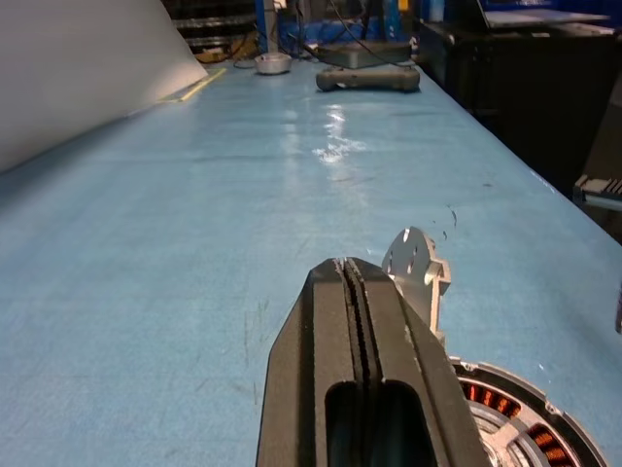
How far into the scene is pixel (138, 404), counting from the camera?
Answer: That's 20.4 cm.
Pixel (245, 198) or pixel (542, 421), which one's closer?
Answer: Pixel (542, 421) is closer to the camera.
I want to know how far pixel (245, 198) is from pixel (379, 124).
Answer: Around 29.7 cm, point to point.
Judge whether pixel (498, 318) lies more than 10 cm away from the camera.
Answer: Yes.
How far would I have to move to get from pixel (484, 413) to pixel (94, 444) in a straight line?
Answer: 18.5 cm
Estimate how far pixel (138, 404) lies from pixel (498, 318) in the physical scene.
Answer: 22.0 cm or so.
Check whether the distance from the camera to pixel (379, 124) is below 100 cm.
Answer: Yes.
